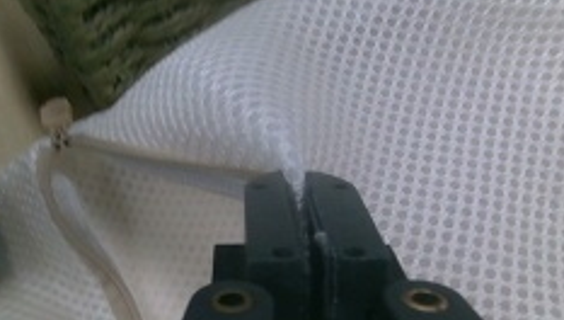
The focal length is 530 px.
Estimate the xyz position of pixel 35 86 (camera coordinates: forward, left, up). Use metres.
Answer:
(0.227, 0.109, 0.033)

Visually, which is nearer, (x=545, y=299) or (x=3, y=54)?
(x=545, y=299)

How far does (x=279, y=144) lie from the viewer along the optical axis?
4.53 inches

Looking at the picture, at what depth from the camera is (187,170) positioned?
0.136m

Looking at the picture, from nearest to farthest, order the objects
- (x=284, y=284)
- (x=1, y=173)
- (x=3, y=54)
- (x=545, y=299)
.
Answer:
(x=284, y=284)
(x=545, y=299)
(x=1, y=173)
(x=3, y=54)

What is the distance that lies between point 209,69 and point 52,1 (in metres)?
0.069

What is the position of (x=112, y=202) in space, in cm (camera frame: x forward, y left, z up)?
(15.6, 5.1, -1.3)

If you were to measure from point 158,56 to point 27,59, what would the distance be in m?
0.087

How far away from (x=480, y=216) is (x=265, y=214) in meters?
0.067

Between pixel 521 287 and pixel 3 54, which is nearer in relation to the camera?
pixel 521 287

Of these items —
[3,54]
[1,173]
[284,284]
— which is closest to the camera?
[284,284]

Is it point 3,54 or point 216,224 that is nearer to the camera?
point 216,224

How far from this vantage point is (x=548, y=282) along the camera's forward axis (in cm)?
12.4

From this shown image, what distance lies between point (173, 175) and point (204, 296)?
7.5 centimetres

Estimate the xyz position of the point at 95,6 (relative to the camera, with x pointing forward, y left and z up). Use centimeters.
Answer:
(16.6, 5.9, 4.9)

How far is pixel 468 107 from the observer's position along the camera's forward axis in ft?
0.496

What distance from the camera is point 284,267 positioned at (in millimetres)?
78

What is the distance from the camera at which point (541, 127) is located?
0.495 ft

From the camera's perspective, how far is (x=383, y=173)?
0.454ft

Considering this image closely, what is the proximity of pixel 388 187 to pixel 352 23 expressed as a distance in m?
0.048

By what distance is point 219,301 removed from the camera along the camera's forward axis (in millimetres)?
70

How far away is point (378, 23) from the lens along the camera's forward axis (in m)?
0.151

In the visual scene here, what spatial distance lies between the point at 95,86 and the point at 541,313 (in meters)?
0.154
